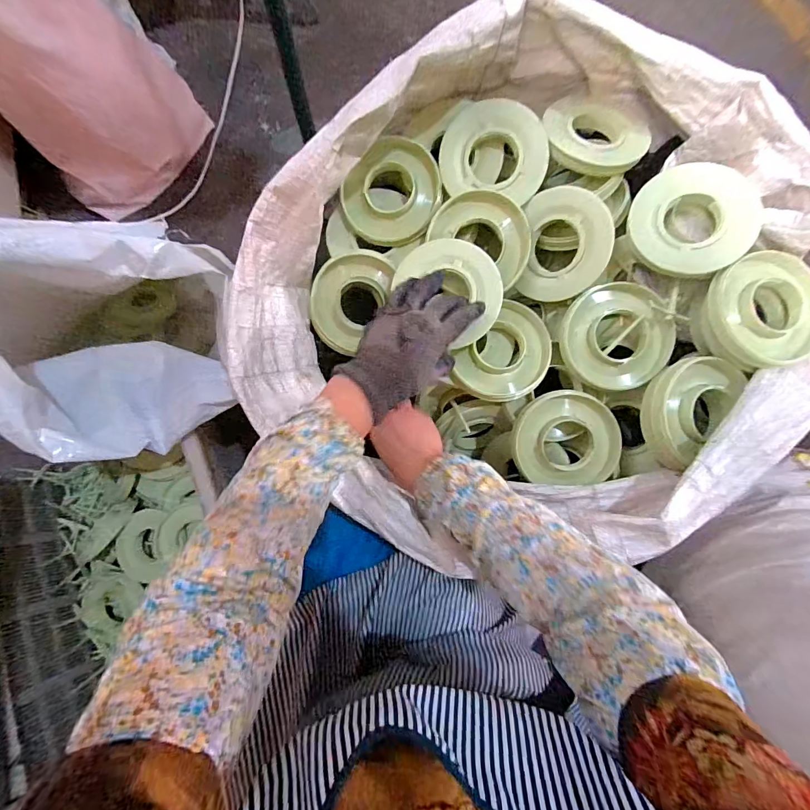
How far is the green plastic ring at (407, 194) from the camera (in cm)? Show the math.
Edges: (390, 135), (390, 247)
True size ≈ 14.4 cm
Apparent size = 247 - 135 = 112 px
Focal length ≈ 400 px
Distance from the camera = focal length * true size / apparent size = 400 * 14.4 / 112 = 51.4 cm
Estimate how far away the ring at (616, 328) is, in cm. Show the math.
Edges: (558, 337), (676, 337)
True size ≈ 15.1 cm
Apparent size = 676 - 558 = 118 px
Distance from the camera = focal length * true size / apparent size = 400 * 15.1 / 118 = 51.2 cm
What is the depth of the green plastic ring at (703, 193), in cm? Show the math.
Edges: (626, 220), (763, 219)
True size ≈ 16.1 cm
Apparent size = sqrt((763 - 626)^2 + (220 - 219)^2) = 137 px
Distance from the camera = focal length * true size / apparent size = 400 * 16.1 / 137 = 47.0 cm
